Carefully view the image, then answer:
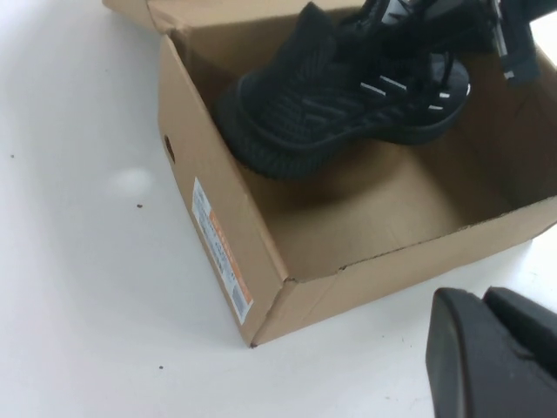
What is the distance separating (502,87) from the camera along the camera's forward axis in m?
0.506

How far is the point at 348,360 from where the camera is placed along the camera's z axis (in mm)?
422

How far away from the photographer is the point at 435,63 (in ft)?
1.317

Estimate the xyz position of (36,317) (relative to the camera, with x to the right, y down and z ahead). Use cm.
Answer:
(-17.5, 7.1, 38.9)

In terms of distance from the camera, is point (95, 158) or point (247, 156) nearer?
point (247, 156)

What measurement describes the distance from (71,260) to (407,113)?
0.287 m

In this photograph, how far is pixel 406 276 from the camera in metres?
0.414

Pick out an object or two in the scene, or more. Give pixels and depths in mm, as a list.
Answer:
- shoe [322, 104]: 386 mm
- box [218, 227]: 388 mm

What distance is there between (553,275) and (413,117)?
22.2 centimetres

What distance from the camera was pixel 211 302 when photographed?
42.1 centimetres

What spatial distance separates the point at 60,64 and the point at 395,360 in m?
0.410

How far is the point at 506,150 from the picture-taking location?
1.722ft

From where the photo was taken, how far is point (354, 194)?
498mm

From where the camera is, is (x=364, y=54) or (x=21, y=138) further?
(x=21, y=138)

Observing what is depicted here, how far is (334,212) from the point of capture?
1.585ft

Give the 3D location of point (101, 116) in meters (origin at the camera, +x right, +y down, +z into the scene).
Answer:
(-0.161, -0.097, 0.491)

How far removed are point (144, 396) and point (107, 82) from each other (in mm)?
300

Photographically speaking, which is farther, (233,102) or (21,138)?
(21,138)
